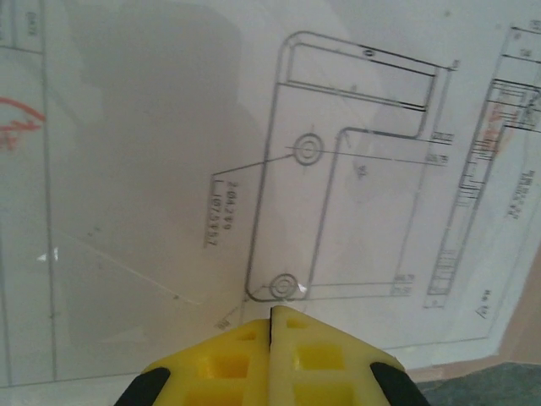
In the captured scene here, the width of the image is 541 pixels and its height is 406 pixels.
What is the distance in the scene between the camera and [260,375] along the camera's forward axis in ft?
0.20

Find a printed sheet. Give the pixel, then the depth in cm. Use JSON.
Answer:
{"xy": [338, 169], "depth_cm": 8.9}

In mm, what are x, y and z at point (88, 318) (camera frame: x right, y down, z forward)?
(-45, 29, 84)

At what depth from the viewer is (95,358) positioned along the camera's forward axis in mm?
89

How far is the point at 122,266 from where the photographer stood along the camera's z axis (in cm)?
8.2

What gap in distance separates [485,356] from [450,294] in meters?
0.05

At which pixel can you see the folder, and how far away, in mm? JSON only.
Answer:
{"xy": [520, 331], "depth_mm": 146}

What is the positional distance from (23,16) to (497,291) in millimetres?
172

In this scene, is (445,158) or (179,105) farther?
(445,158)

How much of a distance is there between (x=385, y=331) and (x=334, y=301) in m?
0.03

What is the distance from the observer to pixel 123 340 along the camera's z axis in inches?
3.49

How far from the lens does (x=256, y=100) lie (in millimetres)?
78

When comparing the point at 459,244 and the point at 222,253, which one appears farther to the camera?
the point at 459,244

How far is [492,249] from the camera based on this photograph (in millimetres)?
124

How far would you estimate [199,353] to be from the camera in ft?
0.22

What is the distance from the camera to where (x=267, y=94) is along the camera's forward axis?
0.08 metres

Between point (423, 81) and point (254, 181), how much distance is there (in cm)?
5.5

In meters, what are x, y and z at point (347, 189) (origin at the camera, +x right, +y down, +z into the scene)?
(0.023, -0.004, 0.092)

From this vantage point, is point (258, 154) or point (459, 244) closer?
point (258, 154)
